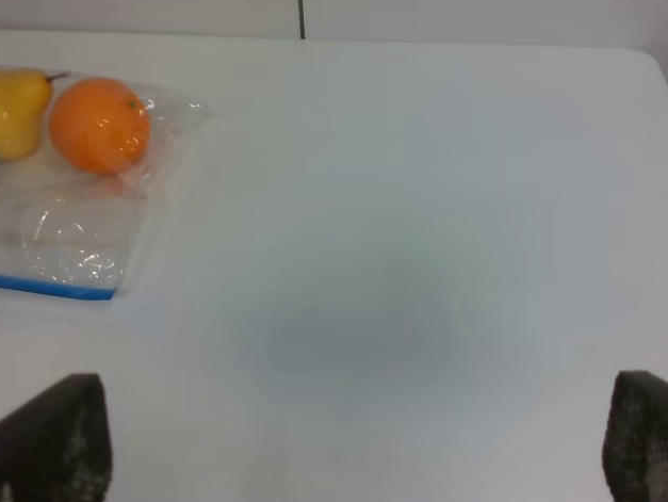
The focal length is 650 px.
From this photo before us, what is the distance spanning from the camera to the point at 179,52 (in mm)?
620

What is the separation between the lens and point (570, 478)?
0.354 m

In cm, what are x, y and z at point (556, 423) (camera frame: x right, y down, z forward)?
(12.8, 9.9, 37.6)

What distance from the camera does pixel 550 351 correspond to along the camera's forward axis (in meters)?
0.408

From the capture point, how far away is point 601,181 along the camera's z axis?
19.91 inches

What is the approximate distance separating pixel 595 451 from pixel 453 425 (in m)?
0.078

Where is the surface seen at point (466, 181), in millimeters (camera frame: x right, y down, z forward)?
(103, -54, 506)

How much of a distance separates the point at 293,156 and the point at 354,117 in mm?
70

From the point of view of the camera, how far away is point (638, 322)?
0.422 meters

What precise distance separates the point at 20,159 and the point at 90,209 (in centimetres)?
8.0

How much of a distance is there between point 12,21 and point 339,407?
1.709ft

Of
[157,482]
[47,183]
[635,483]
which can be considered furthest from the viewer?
[47,183]

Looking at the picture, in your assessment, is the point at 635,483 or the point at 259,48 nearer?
the point at 635,483

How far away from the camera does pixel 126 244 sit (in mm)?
464

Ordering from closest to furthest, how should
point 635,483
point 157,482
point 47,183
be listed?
point 635,483 < point 157,482 < point 47,183

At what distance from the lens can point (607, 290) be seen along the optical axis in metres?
0.439

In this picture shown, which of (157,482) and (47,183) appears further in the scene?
(47,183)

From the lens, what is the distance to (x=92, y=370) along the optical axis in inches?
15.83

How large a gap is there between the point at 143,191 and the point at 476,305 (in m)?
0.263

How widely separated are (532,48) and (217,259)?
14.78 inches

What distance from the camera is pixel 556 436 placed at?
0.371 m

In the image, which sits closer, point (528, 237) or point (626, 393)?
point (626, 393)

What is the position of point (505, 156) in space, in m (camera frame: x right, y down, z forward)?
(0.138, -0.077, 0.525)
